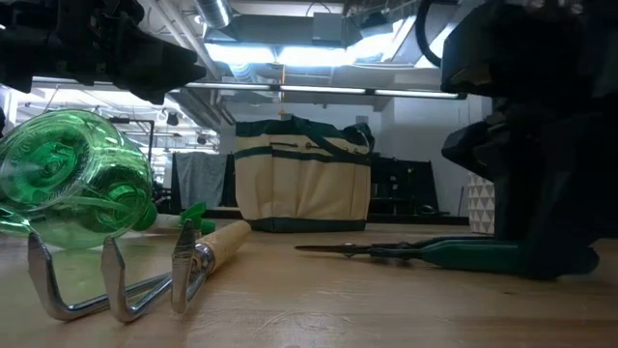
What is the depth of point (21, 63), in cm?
34.5
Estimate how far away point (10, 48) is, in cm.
33.7
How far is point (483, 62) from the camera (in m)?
0.158
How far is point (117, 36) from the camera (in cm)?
31.9
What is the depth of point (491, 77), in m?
0.179
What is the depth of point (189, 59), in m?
0.352
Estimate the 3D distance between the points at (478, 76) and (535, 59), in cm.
2.7
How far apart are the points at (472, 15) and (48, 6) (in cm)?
43.7
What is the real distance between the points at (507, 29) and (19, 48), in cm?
45.1
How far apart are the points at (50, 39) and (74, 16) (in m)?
0.094
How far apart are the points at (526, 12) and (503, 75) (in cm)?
4.1
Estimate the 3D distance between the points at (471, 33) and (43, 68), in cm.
42.5
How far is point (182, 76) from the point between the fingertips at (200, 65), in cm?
3.5
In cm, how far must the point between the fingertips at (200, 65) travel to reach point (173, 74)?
4.5
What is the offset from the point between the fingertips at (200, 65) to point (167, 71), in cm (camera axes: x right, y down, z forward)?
-4.8, 0.1, 2.0
